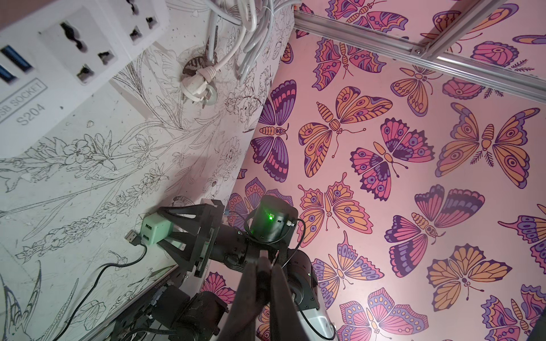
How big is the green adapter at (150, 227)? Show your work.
Actual size ≈ 4.3 cm
Edge pixels: (142, 222), (164, 238)
Size in the image = √((164 - 142)² + (238 - 222)²) = 27 px
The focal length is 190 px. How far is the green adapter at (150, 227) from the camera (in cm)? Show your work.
Distance from the camera = focal length × actual size / size in the image = 190 × 4.3 / 27 = 30.3 cm
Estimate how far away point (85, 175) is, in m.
0.191
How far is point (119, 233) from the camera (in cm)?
26.1
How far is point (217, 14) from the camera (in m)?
0.271
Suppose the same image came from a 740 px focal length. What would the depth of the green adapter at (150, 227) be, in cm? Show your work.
Distance from the camera = focal length × actual size / size in the image = 740 × 4.3 / 27 = 117.9 cm
